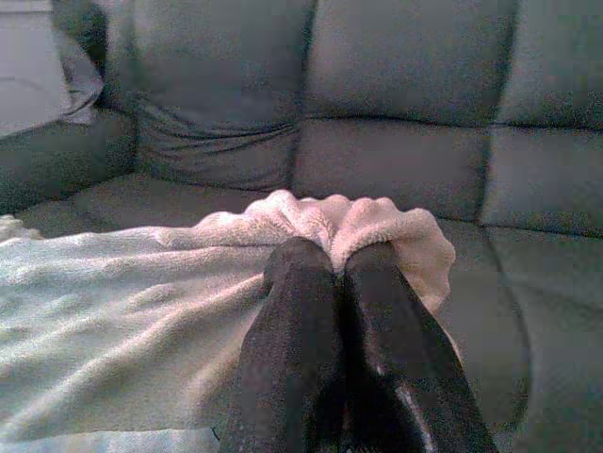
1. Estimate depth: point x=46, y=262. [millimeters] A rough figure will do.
Maybe 129 millimeters.
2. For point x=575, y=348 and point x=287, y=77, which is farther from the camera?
I'd go with point x=287, y=77.
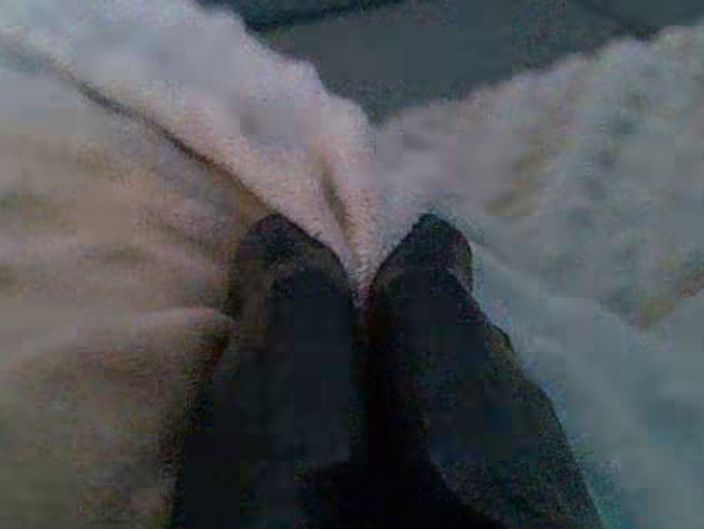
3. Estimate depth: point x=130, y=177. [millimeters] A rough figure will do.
Maybe 115 millimeters.
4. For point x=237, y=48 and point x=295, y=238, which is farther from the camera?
I'd go with point x=237, y=48.
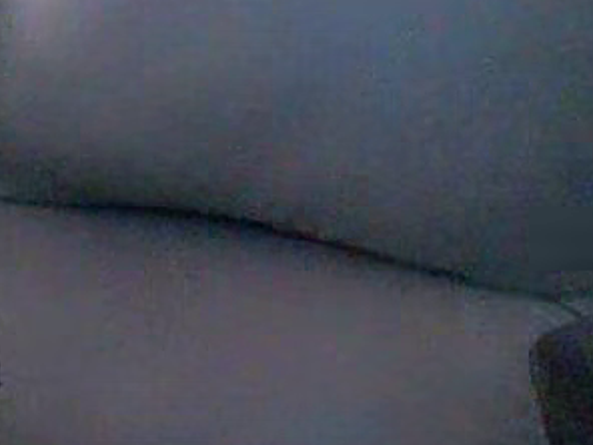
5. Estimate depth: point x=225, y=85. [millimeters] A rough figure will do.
Maybe 580 millimeters.
